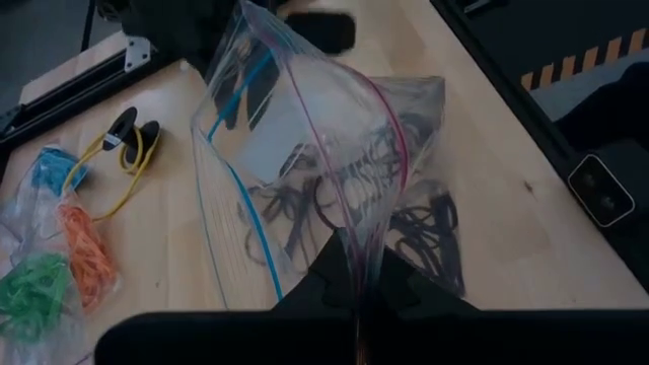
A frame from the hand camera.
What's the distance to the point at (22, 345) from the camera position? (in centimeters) 35.7
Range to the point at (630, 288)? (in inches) 8.5
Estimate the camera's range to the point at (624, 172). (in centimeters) 19.8
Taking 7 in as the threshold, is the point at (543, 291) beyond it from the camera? yes
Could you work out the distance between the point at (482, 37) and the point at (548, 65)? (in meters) 0.879
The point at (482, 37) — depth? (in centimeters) 33.7
